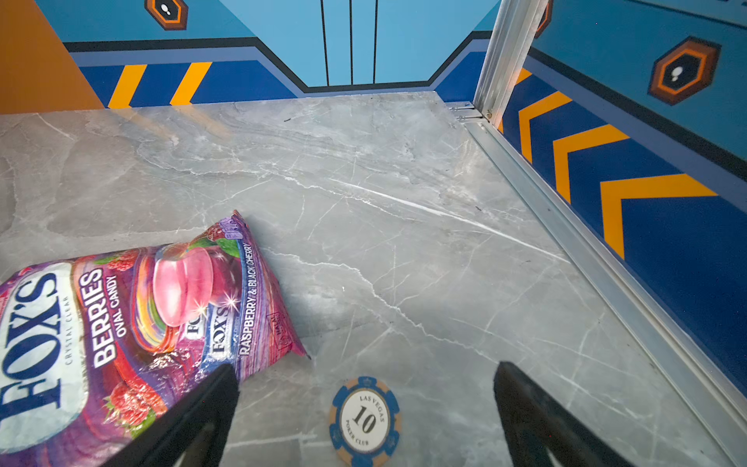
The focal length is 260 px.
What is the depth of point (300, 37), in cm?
36.2
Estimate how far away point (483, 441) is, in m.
0.143
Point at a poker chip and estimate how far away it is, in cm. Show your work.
Location: (364, 412)
Opposite edges: (329, 421), (401, 421)
Size in pixels = 401 - 329 = 72 px
Real size ~ 4.0 cm
Distance = focal length * real size / size in pixels = 260 * 4.0 / 72 = 14.4 cm
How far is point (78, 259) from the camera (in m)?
0.166
